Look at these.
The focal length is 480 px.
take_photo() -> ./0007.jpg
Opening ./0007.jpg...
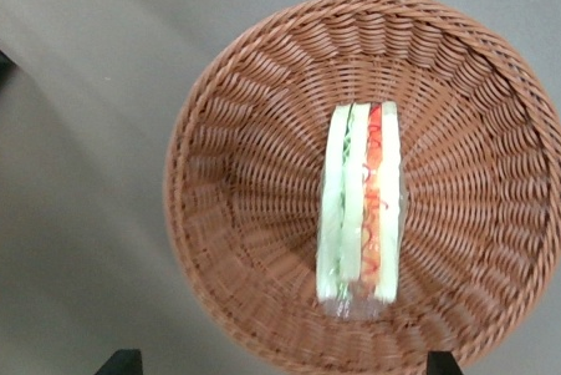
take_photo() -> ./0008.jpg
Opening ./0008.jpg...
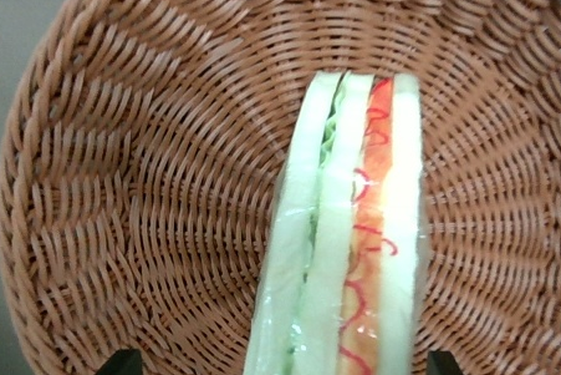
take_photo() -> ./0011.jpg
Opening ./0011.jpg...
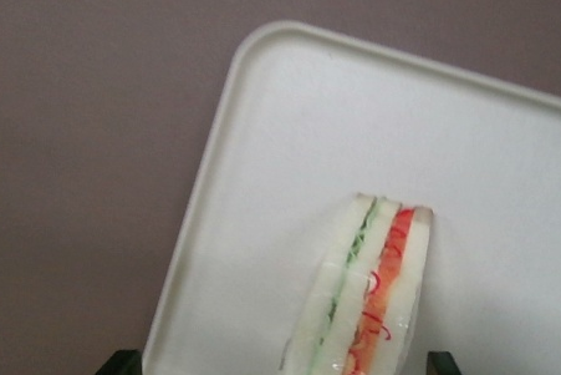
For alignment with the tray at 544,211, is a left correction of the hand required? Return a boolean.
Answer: False
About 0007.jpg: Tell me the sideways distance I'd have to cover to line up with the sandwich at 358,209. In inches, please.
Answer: 1.4 in to the right
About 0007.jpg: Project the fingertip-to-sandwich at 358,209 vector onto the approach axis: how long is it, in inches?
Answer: 5.9 in
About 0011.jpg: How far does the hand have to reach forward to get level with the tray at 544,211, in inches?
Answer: 4.5 in
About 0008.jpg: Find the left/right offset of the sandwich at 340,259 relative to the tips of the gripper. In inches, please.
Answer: 0.7 in to the right
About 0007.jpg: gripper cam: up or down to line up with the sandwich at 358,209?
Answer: Up
